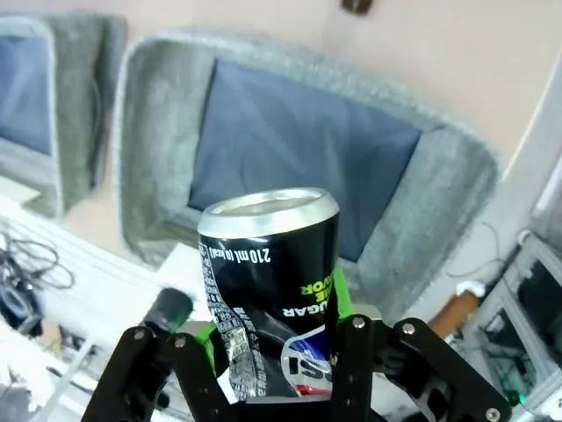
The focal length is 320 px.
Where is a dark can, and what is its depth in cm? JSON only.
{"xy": [268, 255], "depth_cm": 10.0}
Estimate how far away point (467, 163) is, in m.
0.233
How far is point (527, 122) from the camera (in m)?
0.264
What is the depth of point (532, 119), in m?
0.261
